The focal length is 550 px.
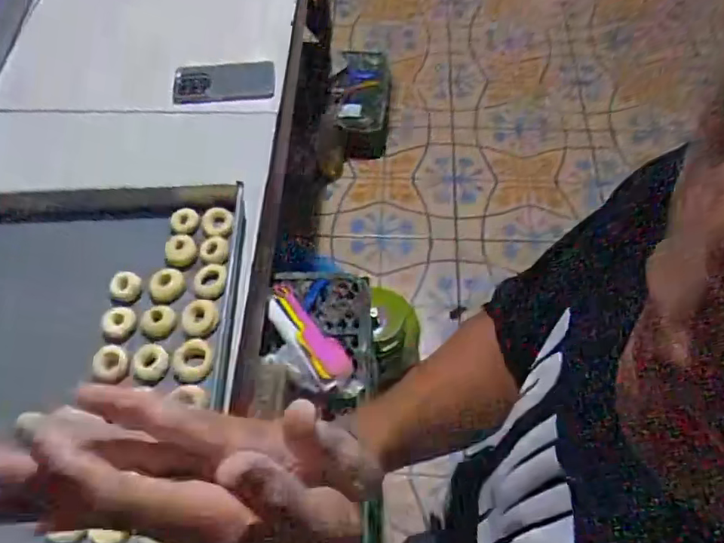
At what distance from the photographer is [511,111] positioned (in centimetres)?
210.5

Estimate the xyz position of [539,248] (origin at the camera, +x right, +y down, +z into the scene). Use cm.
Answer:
(60.5, -7.8, 186.5)

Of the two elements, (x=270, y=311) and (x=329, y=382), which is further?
(x=270, y=311)

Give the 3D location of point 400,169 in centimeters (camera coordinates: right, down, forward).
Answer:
(14.5, -38.1, 203.8)

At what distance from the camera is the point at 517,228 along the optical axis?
6.259 feet

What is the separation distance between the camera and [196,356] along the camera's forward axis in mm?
642

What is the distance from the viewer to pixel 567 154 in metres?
2.074

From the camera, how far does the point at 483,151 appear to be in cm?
203.1

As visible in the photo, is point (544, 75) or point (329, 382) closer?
point (329, 382)

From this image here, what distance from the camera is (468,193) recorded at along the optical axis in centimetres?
196.7

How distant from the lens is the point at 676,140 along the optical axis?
1512 millimetres

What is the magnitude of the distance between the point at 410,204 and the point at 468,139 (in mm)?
361

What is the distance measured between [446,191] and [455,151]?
0.177 metres

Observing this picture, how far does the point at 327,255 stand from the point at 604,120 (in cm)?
119.8

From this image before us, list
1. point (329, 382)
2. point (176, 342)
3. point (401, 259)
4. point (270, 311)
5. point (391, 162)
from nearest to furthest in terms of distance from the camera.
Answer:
point (176, 342) → point (329, 382) → point (270, 311) → point (401, 259) → point (391, 162)

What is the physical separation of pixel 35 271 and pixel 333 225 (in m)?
1.099

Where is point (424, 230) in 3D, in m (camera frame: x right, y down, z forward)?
(0.214, -0.141, 1.880)

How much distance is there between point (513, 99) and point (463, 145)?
30.6 centimetres

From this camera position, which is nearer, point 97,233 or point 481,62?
point 97,233

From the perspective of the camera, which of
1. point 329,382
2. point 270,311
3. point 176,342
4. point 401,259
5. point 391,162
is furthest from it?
point 391,162

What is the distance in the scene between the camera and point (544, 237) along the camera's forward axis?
73.88 inches

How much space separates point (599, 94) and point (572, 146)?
303mm

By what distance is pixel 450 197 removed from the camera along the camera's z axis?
194.3 cm
